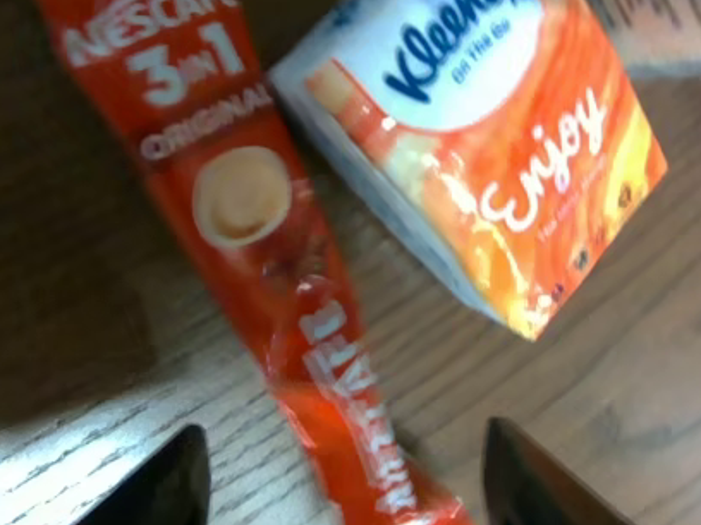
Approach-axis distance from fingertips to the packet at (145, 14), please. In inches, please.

Approximately 0.7 inches.

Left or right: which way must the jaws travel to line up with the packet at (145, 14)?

It's left for the packet at (145, 14).

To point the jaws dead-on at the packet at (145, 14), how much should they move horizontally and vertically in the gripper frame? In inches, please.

You'd move 1.1 inches to the left and 2.8 inches up.

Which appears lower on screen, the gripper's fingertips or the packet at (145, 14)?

In the 2D image, the gripper's fingertips appear lower than the packet at (145, 14).

